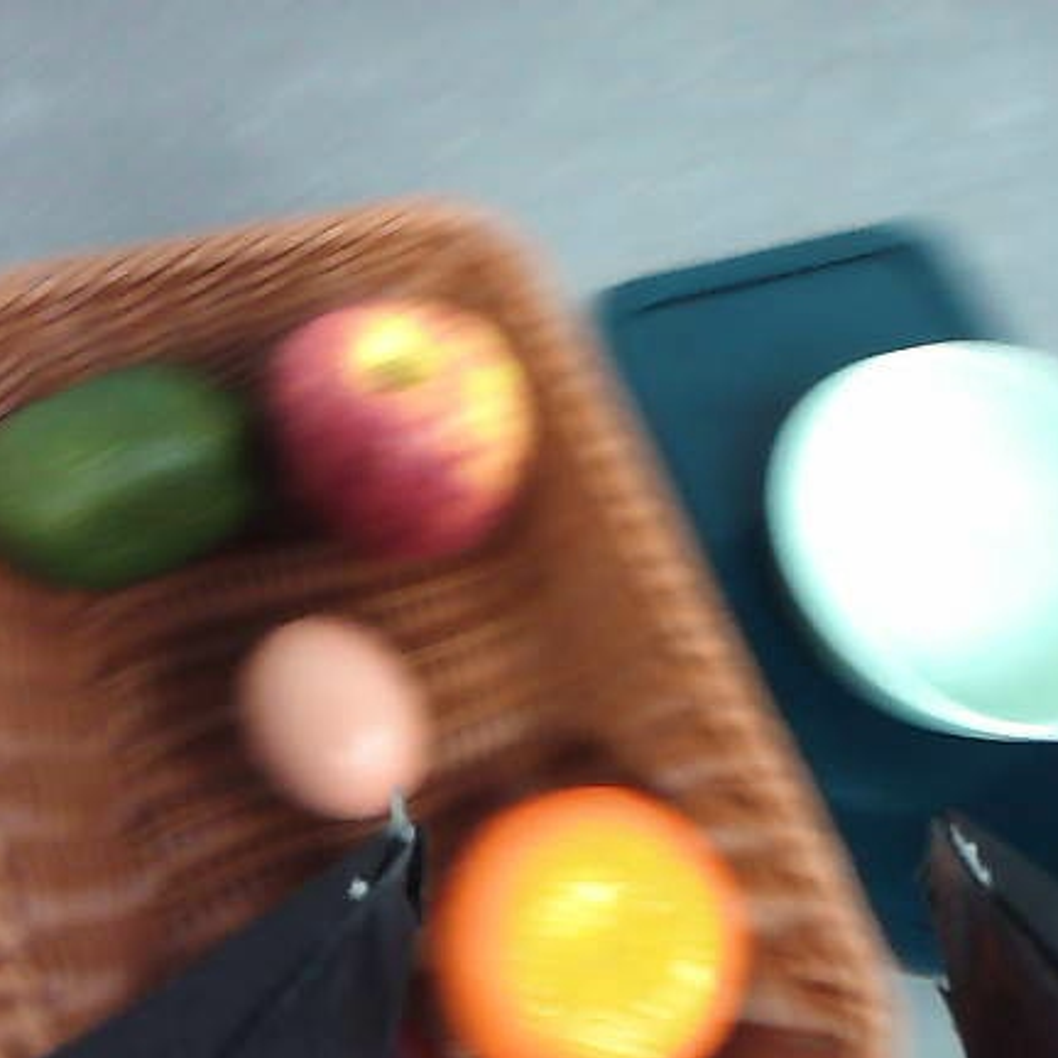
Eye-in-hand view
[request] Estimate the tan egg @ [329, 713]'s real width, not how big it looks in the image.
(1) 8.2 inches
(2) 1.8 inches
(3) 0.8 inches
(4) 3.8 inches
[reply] (2)
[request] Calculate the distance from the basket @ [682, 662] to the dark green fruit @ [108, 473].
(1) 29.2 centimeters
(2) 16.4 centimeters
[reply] (2)
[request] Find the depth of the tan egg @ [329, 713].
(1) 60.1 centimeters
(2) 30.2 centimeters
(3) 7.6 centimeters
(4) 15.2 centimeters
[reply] (2)
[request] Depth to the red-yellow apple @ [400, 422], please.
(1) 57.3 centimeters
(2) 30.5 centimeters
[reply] (2)
